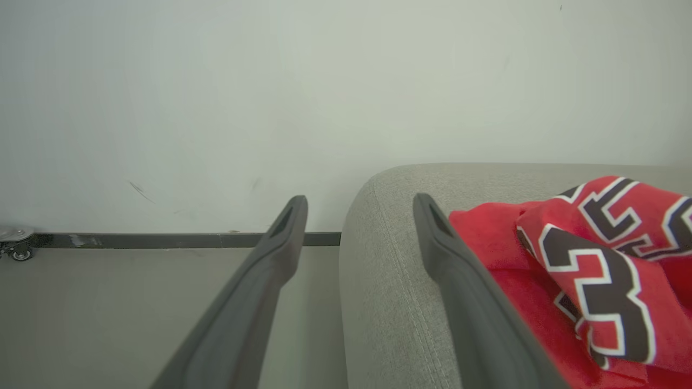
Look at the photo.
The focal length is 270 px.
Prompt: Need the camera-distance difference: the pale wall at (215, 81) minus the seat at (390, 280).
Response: 24.4 centimetres, approximately.

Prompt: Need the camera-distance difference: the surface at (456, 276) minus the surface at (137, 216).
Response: -60.0 centimetres, approximately.

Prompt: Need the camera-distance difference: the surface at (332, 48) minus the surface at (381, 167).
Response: -15.8 centimetres, approximately.

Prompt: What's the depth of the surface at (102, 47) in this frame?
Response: The surface at (102, 47) sits about 46.4 centimetres away.

